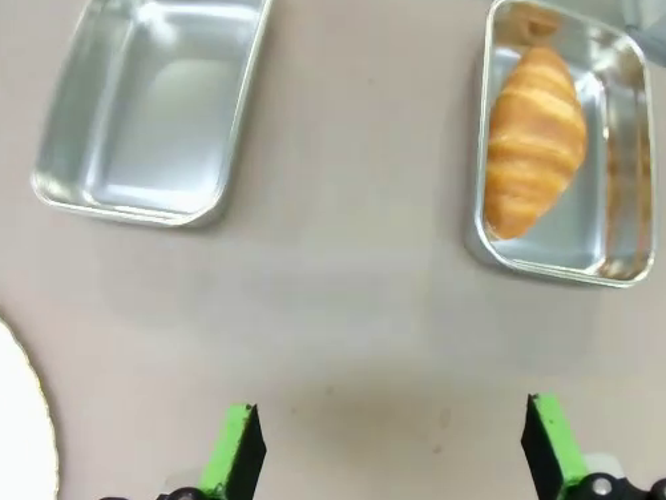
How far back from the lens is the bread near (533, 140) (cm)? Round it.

27cm

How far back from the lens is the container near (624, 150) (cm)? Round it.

30cm

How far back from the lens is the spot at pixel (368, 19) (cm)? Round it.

33cm

